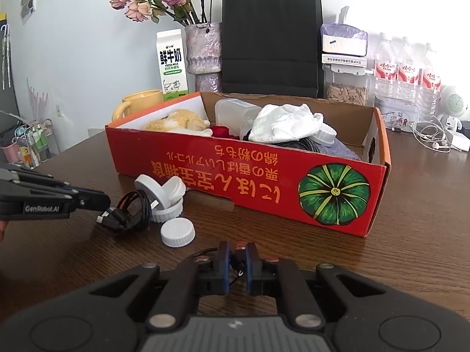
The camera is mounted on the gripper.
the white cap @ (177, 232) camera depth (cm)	20
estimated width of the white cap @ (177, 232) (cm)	3
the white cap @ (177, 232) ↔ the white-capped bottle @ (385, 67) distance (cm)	59
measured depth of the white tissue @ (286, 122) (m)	0.24
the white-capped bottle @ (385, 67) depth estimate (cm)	46
